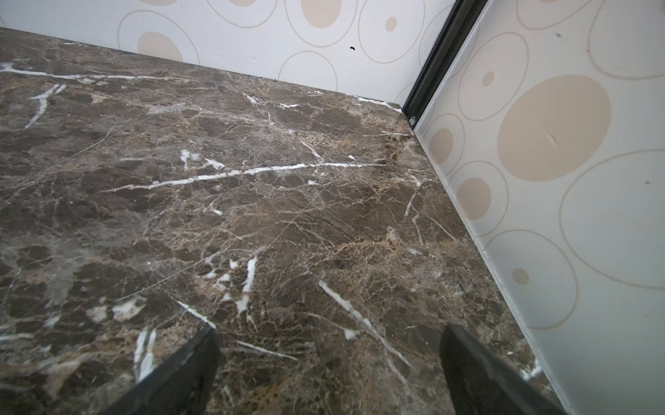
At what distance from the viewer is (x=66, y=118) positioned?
0.219m

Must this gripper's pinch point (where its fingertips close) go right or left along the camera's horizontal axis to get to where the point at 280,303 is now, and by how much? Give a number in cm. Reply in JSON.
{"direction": "left", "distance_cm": 3.8}

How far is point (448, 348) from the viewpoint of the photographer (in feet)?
0.297

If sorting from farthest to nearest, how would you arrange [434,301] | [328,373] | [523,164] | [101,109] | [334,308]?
[523,164] > [101,109] > [434,301] > [334,308] > [328,373]

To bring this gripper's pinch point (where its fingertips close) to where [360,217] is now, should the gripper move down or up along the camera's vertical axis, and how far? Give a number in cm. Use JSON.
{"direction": "up", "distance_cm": 4.1}

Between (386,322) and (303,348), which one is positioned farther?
(386,322)

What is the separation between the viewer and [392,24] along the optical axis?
1.209ft

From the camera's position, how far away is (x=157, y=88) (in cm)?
27.7

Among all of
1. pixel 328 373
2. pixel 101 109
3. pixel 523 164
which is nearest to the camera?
pixel 328 373

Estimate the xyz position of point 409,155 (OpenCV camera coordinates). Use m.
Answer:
(0.110, -0.067, 0.329)

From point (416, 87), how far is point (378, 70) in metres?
0.080

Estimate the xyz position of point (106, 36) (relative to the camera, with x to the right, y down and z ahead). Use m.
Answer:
(-0.311, -0.219, 0.320)

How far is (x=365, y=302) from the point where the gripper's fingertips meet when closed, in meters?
0.098

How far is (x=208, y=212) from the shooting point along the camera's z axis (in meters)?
0.199

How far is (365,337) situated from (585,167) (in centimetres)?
26.3

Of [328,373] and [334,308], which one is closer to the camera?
[328,373]

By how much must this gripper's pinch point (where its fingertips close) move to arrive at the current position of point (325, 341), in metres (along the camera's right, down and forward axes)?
(-0.005, 0.038, 0.068)

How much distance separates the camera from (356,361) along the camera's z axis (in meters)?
0.162

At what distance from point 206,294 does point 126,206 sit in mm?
97

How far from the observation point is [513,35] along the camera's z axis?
303 millimetres

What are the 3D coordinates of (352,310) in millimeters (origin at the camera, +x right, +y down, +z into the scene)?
(16, 76, 181)

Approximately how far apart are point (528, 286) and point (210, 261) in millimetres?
334

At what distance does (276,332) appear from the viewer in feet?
0.523

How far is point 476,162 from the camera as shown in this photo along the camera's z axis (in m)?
0.342

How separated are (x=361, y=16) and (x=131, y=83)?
1.058ft

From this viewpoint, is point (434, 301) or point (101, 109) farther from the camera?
point (101, 109)

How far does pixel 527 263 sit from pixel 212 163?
36.2cm
